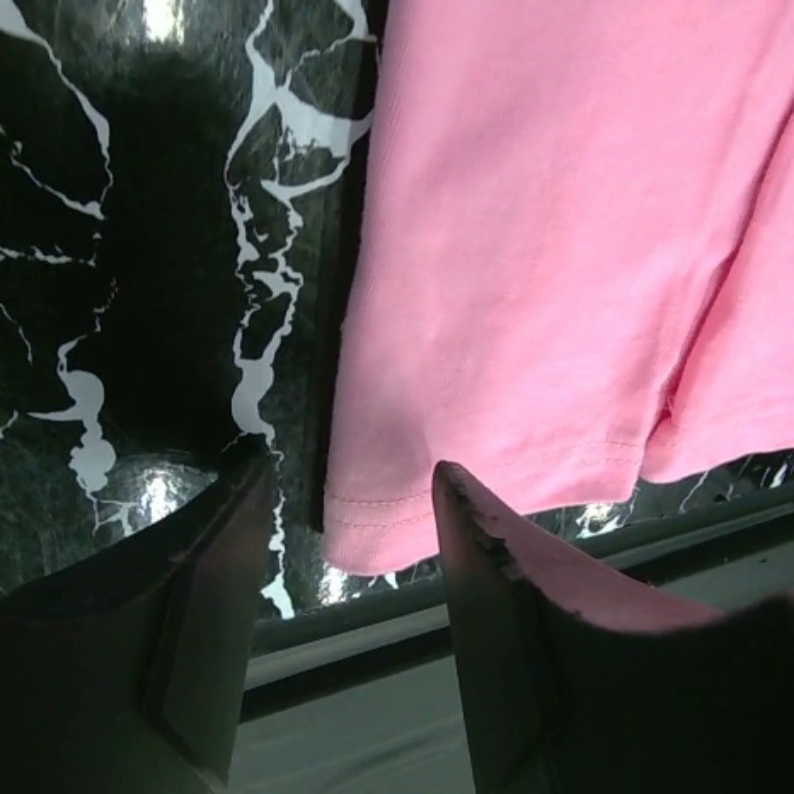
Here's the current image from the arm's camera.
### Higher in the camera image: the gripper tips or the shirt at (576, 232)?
the shirt at (576, 232)

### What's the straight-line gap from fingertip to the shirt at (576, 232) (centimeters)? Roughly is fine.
8

